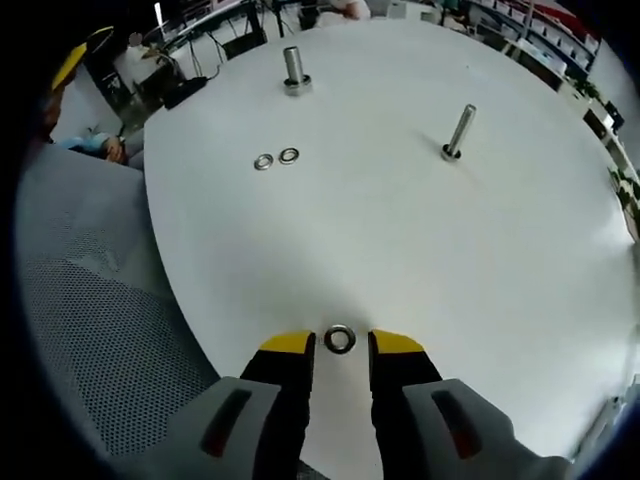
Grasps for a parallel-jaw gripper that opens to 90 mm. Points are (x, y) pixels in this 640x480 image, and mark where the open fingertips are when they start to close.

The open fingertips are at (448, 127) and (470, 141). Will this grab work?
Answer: Yes

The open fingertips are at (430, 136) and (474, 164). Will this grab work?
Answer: No

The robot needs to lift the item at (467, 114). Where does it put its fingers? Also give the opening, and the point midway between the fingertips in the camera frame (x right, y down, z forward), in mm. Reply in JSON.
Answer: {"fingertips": [[456, 120], [465, 147]], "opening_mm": 37, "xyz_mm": [106, -88, 139]}

